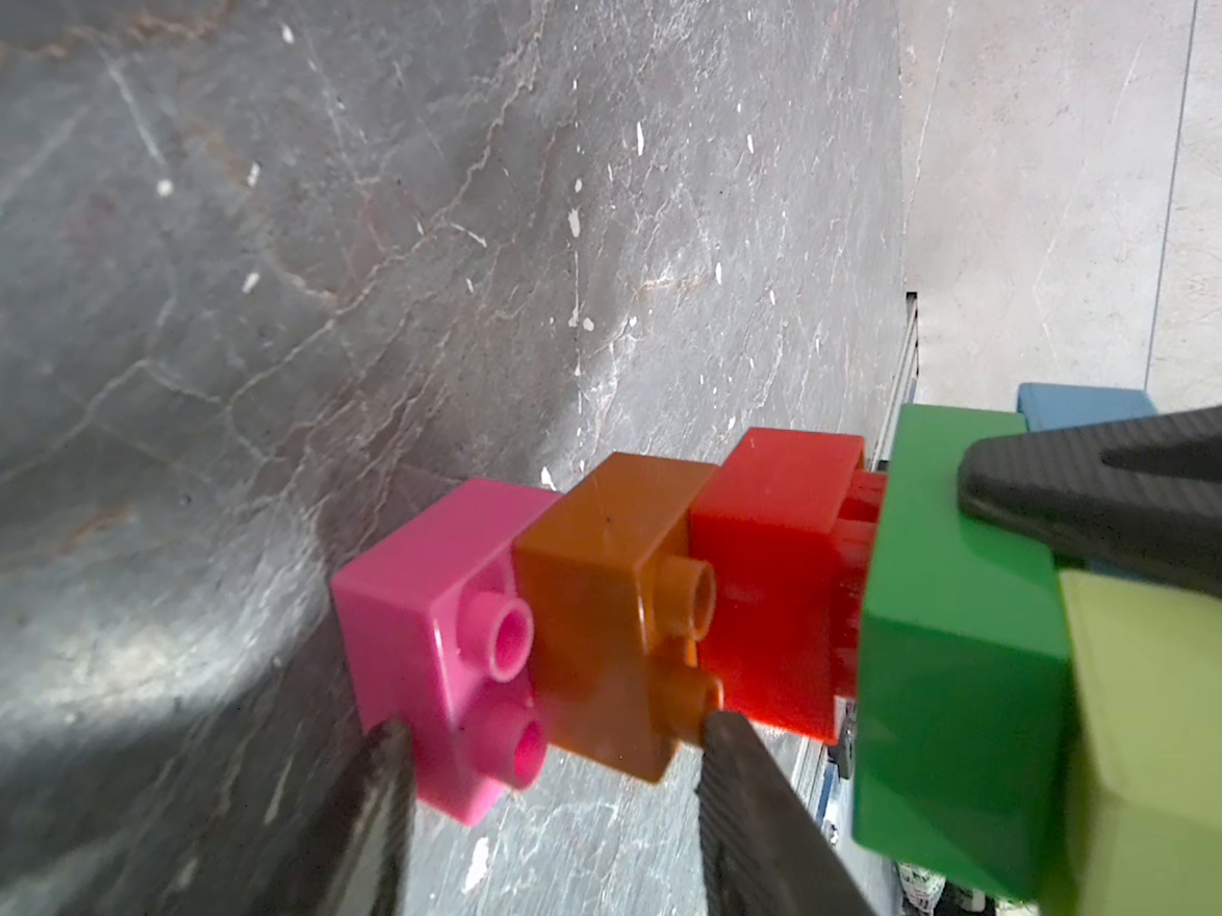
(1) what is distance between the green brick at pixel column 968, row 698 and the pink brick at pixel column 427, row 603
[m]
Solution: The distance is about 0.056m.
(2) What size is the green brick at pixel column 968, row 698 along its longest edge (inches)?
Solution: About 2.3in, I think.
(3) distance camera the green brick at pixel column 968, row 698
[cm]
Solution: I'd estimate 6.9cm.
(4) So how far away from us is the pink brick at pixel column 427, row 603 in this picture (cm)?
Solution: 7.9cm or so.
